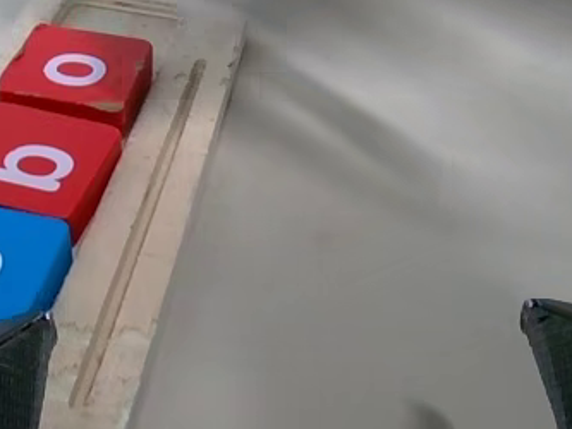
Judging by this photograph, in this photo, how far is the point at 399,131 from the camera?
0.610 feet

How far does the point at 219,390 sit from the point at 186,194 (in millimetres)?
51

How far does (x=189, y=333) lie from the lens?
12.6 centimetres

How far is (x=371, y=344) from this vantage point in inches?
5.18

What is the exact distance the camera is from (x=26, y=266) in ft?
0.396

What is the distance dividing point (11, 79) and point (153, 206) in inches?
1.93

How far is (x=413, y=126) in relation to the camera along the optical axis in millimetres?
188

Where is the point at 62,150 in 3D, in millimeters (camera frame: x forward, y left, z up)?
(146, 48, 14)

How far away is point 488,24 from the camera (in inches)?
9.35

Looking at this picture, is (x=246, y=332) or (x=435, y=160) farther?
(x=435, y=160)

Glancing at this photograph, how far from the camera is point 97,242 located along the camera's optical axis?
137 millimetres

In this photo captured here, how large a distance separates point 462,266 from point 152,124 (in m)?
0.081

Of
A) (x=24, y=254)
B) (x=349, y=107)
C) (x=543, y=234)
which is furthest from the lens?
(x=349, y=107)

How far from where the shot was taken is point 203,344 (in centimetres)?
12.5

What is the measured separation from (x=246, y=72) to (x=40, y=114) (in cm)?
6.3

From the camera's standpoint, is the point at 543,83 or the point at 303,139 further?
the point at 543,83

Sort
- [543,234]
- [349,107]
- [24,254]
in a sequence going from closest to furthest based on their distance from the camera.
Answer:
[24,254]
[543,234]
[349,107]

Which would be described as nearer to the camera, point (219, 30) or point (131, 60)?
point (131, 60)

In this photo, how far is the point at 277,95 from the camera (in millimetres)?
189

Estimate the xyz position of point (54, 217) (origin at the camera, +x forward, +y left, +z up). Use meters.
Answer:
(0.131, 0.045, 0.000)

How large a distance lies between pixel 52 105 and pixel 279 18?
0.089m

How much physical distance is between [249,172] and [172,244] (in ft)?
0.105

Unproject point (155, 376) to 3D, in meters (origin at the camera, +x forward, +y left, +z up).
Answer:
(0.118, 0.023, -0.029)
